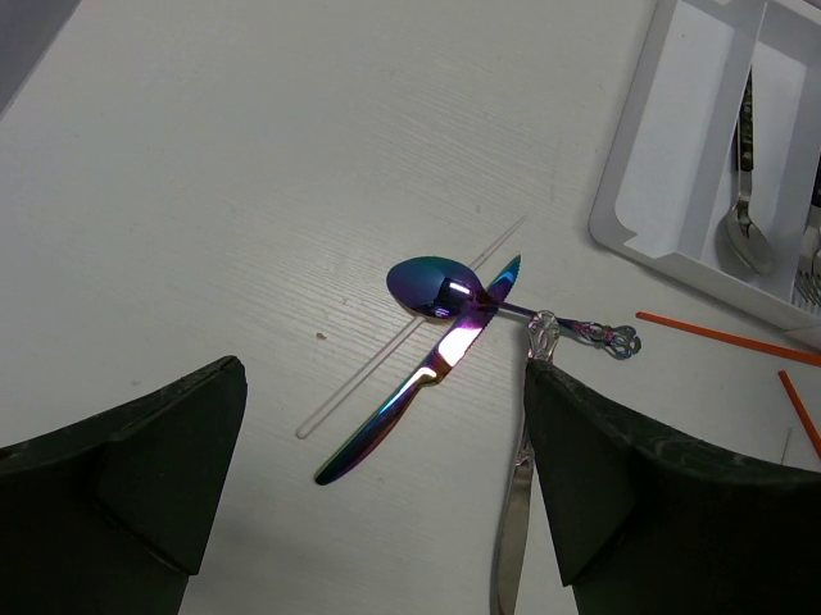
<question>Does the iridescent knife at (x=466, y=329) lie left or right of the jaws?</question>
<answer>Right</answer>
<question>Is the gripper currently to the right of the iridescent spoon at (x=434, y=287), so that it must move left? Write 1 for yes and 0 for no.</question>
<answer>0</answer>
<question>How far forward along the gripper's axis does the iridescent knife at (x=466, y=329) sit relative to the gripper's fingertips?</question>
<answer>0.139 m</answer>
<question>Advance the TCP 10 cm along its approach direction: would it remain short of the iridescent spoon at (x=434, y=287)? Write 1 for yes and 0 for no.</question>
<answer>1</answer>
